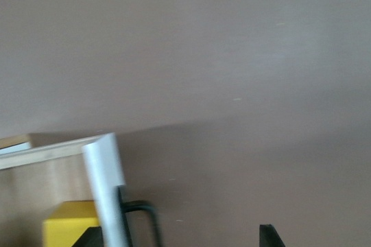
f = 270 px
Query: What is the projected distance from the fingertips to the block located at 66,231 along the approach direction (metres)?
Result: Approx. 0.122 m.
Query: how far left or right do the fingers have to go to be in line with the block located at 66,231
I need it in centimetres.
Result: 13.5 cm left.
